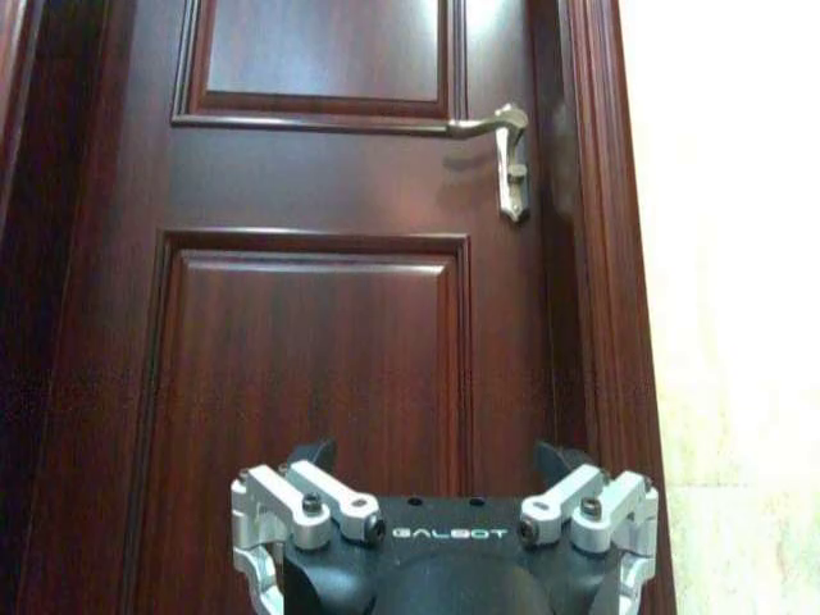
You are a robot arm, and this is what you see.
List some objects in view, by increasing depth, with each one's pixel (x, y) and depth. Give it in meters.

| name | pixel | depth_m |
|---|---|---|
| brown wooden door | [278, 242] | 0.596 |
| silver door handle | [509, 122] | 0.597 |

